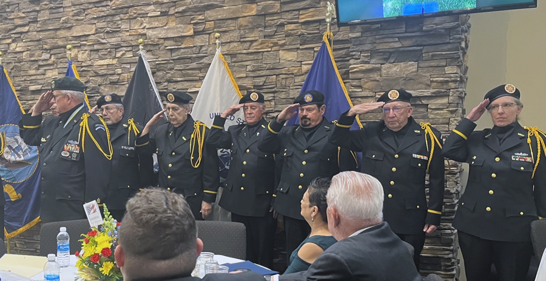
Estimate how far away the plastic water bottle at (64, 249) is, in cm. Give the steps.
Opposite edges: (63, 226), (63, 267)
Real span: about 19.6 cm
Span in pixels = 267 - 226 = 41 px
Focal length: about 470 px
Depth = focal length * real span / span in pixels = 470 * 19.6 / 41 = 224.7 cm
